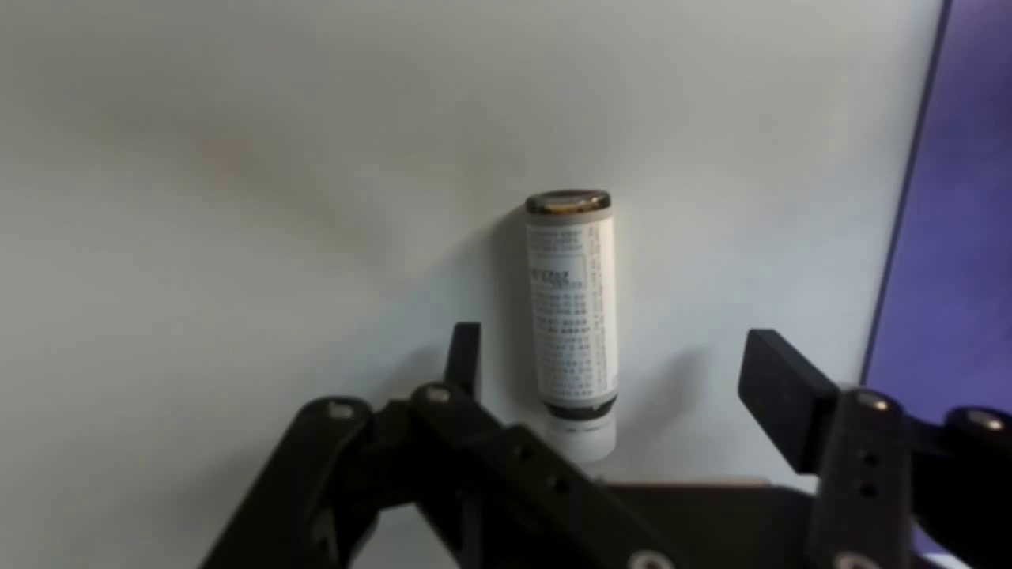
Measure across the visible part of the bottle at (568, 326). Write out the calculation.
True span ≈ 2.3 cm
Edges: (532, 328), (617, 325)
Span in the image = √((617 − 532)² + (328 − 325)²) = 85 px
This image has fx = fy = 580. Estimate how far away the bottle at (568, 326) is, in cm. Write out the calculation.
Depth = focal length × true span / span in the image = 580 × 2.3 / 85 = 15.7 cm
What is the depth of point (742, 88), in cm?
16.1
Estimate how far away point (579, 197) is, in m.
0.15
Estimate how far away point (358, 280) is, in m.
0.17
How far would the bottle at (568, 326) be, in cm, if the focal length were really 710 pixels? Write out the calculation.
Depth = focal length × true span / span in the image = 710 × 2.3 / 85 = 19.2 cm
